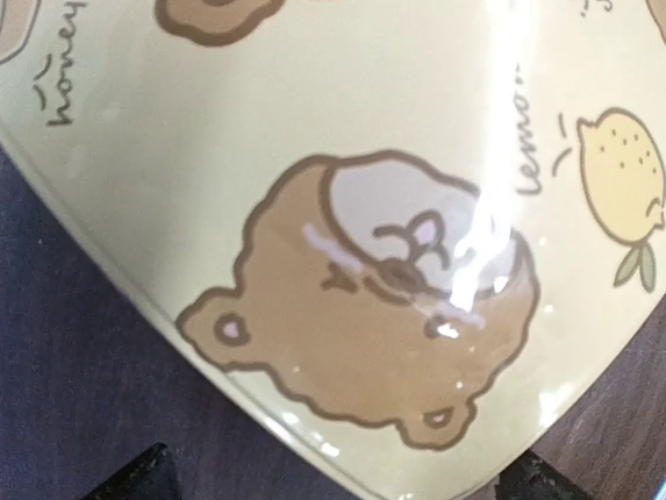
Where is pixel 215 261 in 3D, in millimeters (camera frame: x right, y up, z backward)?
(-20, -2, -63)

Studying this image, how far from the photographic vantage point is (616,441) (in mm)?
133

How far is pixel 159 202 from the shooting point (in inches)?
2.48

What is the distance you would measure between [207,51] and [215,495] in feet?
0.493

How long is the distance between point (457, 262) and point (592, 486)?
16.6cm

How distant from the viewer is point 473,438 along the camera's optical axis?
71mm

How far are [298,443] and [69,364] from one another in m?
0.114

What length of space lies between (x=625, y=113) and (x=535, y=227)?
3.6cm

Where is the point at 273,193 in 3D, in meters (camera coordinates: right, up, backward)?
(-0.009, 0.009, -0.061)

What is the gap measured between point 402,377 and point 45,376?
14.5cm

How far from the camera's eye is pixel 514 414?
0.233 ft

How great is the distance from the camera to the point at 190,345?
0.212ft

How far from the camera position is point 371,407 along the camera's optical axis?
67 millimetres

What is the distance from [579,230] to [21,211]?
0.180m

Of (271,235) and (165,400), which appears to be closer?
(271,235)

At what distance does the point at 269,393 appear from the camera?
0.213 feet

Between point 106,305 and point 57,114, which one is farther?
point 106,305

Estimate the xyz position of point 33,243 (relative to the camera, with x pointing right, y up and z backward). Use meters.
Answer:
(-0.116, 0.004, -0.122)

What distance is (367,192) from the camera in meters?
0.062

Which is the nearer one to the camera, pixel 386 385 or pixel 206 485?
pixel 386 385

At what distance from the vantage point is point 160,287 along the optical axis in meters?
0.065
